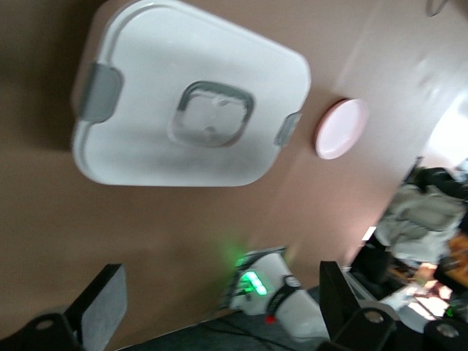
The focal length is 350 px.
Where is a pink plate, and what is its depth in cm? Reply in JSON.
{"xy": [342, 124], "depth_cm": 95.3}
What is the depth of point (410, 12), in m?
0.902
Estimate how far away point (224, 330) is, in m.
1.051
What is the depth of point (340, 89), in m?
0.886
